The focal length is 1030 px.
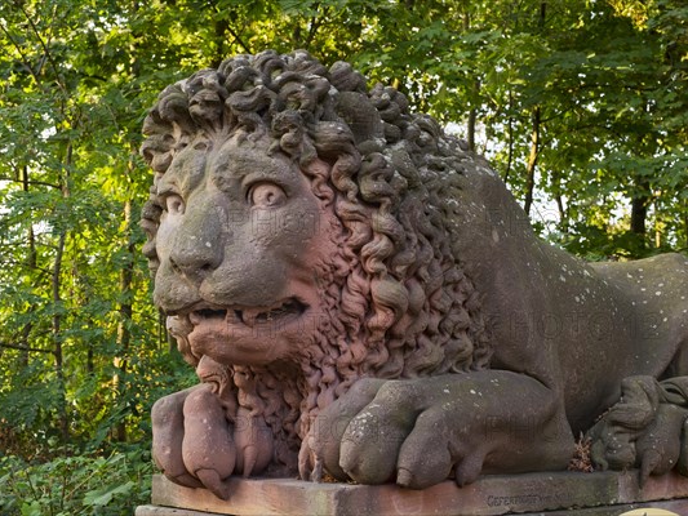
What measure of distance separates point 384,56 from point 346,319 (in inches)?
217

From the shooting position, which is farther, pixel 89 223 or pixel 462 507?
pixel 89 223

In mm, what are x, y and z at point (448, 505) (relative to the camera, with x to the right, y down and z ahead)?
(344, 814, 3395)

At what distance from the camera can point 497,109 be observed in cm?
1180

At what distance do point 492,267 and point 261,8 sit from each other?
20.1 ft

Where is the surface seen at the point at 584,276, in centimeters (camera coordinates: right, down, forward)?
(104, 8, 445)

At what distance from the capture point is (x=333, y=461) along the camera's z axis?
3.34 meters

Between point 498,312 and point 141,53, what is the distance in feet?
23.5

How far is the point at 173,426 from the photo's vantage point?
3.72 metres

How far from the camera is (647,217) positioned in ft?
40.0

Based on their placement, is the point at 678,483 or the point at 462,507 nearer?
the point at 462,507

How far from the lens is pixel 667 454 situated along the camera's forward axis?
398 centimetres

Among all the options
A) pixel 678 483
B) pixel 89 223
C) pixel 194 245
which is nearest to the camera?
pixel 194 245

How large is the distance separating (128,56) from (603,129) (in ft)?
16.0

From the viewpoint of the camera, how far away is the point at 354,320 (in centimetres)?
351

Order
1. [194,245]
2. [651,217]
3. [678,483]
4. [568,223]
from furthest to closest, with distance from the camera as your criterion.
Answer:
[651,217]
[568,223]
[678,483]
[194,245]

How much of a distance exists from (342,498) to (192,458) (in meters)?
0.67

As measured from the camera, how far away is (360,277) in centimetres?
350

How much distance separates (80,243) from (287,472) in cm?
699

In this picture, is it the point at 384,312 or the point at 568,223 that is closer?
the point at 384,312

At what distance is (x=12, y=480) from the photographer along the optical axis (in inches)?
244

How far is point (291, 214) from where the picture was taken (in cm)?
340

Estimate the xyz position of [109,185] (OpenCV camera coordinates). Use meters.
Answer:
(-2.27, -0.70, 9.97)
